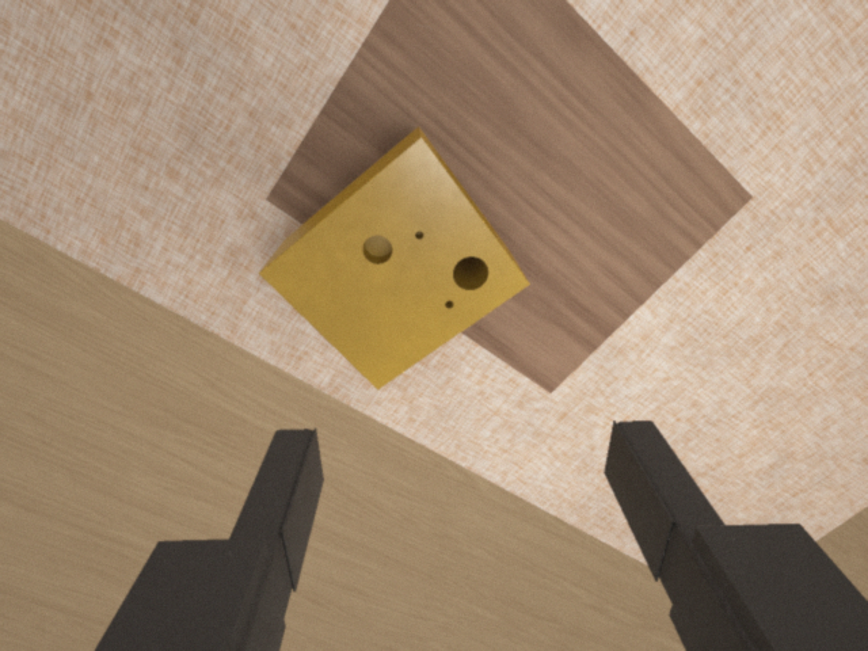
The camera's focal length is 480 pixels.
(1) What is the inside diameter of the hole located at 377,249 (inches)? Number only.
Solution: 0.8
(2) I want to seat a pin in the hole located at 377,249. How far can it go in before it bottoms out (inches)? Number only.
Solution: 0.6
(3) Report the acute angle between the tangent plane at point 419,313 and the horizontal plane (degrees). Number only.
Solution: 0
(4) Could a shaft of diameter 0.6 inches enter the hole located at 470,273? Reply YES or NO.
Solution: YES
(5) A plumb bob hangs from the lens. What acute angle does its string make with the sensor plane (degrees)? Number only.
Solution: 63
